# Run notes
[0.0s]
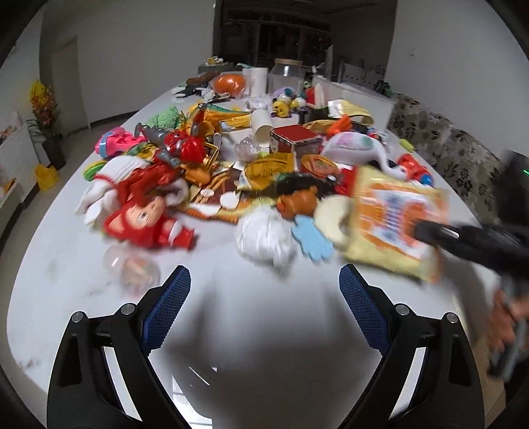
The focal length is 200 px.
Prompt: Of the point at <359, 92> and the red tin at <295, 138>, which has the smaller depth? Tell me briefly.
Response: The red tin at <295, 138> is closer.

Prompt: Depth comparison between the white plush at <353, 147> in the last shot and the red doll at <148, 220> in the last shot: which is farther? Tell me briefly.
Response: The white plush is further away.

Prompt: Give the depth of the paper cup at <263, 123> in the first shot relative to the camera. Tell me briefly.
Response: It's about 297 millimeters away.

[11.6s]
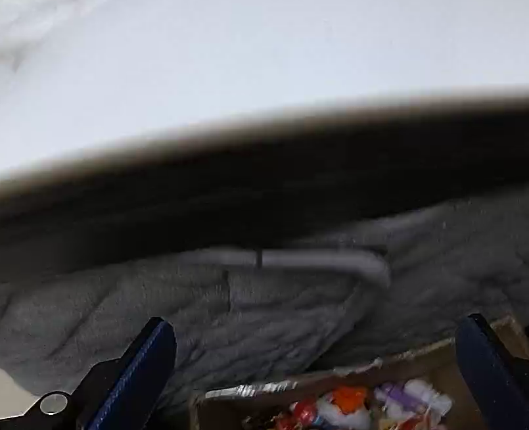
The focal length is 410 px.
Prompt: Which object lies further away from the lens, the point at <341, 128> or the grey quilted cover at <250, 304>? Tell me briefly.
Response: The grey quilted cover at <250, 304>, it's more distant.

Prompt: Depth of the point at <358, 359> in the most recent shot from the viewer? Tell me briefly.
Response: Looks like 395 millimeters.

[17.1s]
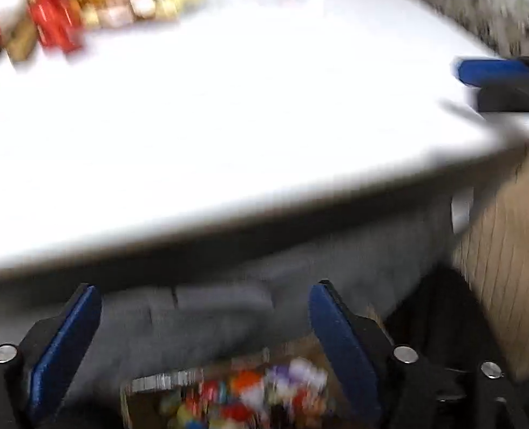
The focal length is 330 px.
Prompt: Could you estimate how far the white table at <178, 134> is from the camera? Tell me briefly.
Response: The white table at <178, 134> sits about 160 millimeters away.

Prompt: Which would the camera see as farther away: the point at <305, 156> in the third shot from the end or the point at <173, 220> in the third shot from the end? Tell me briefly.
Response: The point at <305, 156> in the third shot from the end.

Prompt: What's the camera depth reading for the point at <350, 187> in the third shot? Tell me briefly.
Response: 158 millimeters or so.

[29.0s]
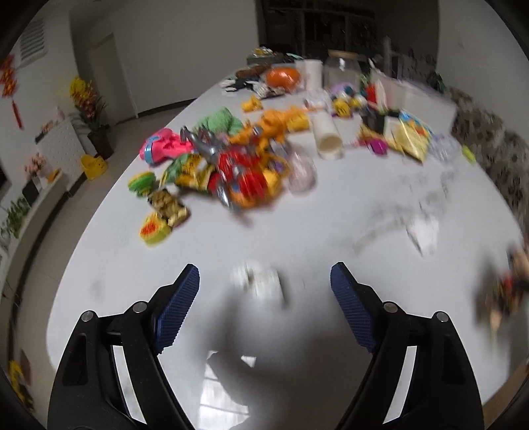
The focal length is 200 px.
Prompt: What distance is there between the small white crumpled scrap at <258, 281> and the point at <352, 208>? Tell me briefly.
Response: They're about 130 millimeters apart.

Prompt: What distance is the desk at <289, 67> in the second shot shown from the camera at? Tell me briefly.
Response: It's 131 millimeters away.

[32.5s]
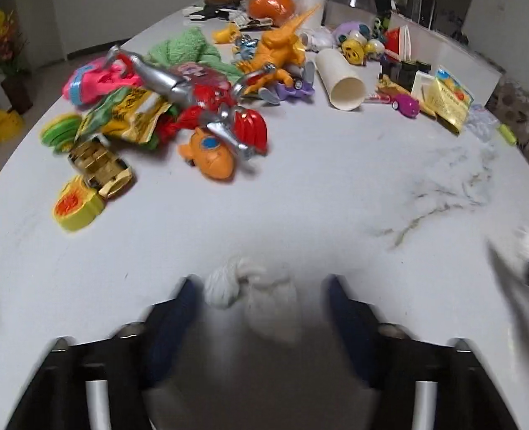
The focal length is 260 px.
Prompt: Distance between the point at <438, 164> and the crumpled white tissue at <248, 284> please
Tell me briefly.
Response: Roughly 217 millimeters in a straight line.

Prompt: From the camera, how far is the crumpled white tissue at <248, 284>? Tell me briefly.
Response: 126 millimeters from the camera.

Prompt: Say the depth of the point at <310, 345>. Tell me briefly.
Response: About 111 millimeters from the camera.

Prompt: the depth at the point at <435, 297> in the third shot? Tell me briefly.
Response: I'd estimate 421 millimeters.

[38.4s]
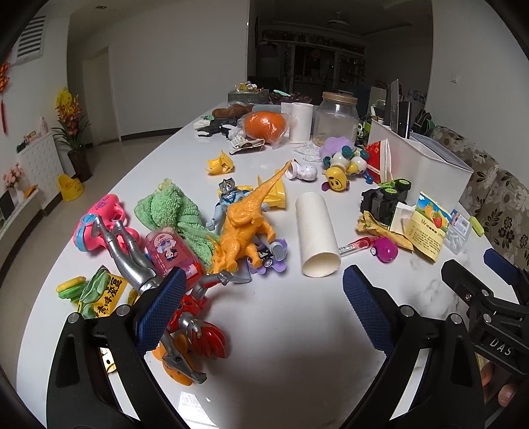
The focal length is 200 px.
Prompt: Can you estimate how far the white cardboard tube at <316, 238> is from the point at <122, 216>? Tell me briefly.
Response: Roughly 251 millimeters in a straight line.

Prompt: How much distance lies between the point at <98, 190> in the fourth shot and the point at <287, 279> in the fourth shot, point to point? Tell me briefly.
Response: The distance is about 2209 millimeters.

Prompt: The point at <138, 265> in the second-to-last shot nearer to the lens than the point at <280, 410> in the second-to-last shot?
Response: nope

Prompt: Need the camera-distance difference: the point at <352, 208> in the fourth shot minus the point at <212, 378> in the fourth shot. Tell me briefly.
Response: The gap is 100 millimeters.

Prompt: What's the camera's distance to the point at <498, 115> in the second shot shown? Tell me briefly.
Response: Approximately 124 millimeters.

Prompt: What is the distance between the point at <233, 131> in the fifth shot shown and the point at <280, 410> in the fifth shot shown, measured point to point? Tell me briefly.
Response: Estimated: 162 millimeters.

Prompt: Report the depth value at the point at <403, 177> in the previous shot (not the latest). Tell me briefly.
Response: Approximately 188 millimeters.

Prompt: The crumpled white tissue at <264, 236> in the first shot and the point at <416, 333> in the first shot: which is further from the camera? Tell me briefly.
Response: The crumpled white tissue at <264, 236> in the first shot is further away.

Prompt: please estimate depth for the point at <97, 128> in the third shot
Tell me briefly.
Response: Somewhere near 155 millimeters.

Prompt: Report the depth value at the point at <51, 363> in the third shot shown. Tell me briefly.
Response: It's about 64 millimeters away.

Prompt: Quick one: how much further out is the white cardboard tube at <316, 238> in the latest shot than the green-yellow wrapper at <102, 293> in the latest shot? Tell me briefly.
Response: About 70 millimeters further away.

